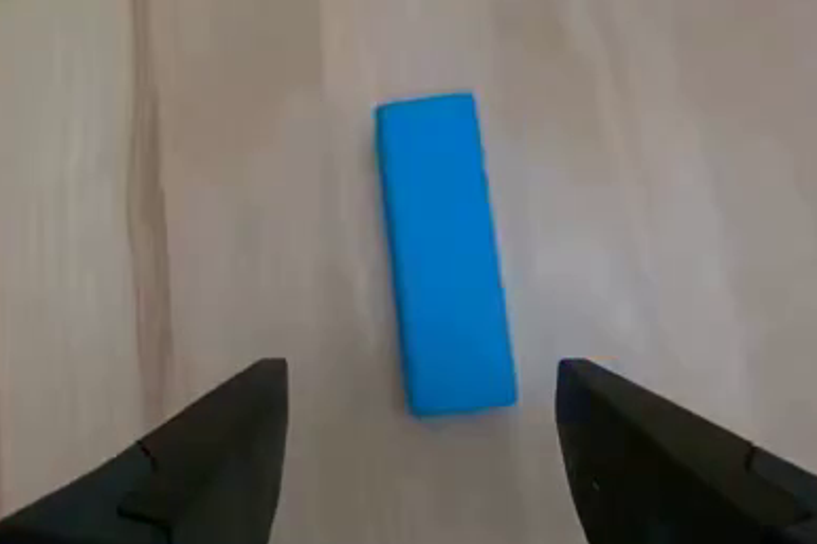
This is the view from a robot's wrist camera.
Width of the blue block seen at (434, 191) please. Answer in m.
In reality, the blue block seen at (434, 191) is 0.024 m wide.

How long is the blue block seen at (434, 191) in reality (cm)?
Tip to tip, the blue block seen at (434, 191) measures about 7.4 cm.

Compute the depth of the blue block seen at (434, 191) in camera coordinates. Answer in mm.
In camera coordinates, the blue block seen at (434, 191) has a depth of 164 mm.

